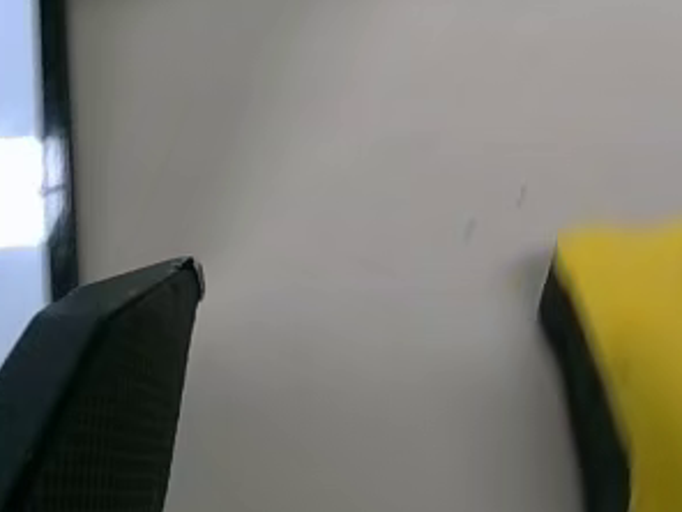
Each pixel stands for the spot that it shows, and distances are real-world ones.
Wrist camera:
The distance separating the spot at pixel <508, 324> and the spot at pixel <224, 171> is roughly 0.070 m.
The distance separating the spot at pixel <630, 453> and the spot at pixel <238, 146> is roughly 0.108 m.
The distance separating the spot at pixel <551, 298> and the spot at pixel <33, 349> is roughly 0.122 m.
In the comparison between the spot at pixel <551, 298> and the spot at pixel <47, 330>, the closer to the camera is the spot at pixel <47, 330>.
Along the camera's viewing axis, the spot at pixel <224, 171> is 0.203 m out.
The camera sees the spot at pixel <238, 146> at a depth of 0.207 m.
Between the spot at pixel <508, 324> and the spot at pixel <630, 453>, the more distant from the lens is the spot at pixel <508, 324>.
